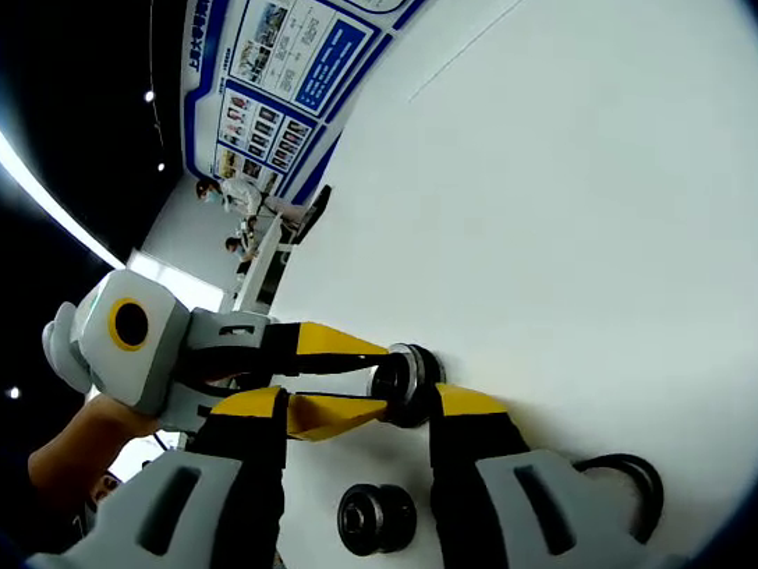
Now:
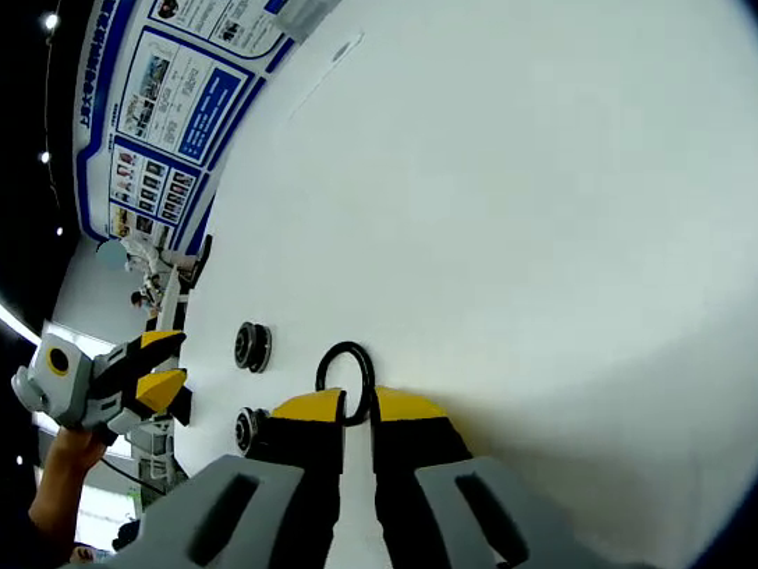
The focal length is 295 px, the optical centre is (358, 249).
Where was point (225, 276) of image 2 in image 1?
[349, 242]
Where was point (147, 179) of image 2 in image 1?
[259, 124]
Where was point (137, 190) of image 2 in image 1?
[247, 134]
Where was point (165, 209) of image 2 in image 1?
[275, 156]
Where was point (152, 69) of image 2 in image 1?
[268, 16]
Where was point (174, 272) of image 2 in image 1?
[277, 219]
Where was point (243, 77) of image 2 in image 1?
[368, 31]
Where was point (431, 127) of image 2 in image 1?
out of view
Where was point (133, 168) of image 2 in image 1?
[244, 112]
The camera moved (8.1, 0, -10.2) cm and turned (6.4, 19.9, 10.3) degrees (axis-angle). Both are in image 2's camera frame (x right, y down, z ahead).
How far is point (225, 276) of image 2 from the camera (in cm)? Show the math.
Same point in image 1: (349, 242)
Lens distortion: too large to triangulate
Depth ~ 42.5 cm
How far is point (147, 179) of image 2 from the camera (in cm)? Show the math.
Same point in image 1: (259, 124)
Lens distortion: too large to triangulate
Depth ~ 249.2 cm
